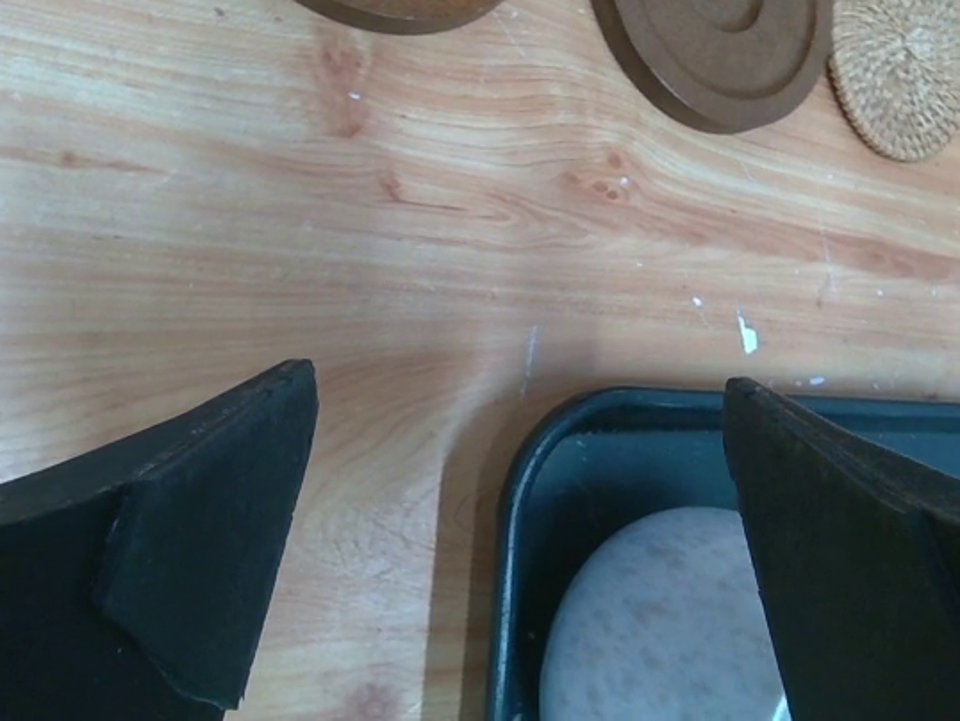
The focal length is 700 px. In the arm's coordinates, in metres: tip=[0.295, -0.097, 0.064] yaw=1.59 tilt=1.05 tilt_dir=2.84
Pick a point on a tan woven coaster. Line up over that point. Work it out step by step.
Tan woven coaster: pixel (898, 61)
Spot straight below the gripper: (425, 378)
Error right in the image ≈ 0.206 m
Error up in the image ≈ 0.137 m
Image right, in the arm's axes = (cos(yaw), sin(yaw)) = (cos(1.59), sin(1.59)) = (-0.019, 1.000)
Image up, in the arm's axes = (-sin(yaw), cos(yaw)) = (-1.000, -0.019)
Move = error right × image right + error up × image up = 0.206 × (-0.019, 1.000) + 0.137 × (-1.000, -0.019) = (-0.141, 0.203) m
New position = tip + move = (0.295, -0.097) + (-0.141, 0.203) = (0.154, 0.106) m
Distance to move = √((-0.141)² + 0.203²) = 0.247 m
Lined up before moving (within 0.02 m)? 0.247 ≥ 0.02, so no
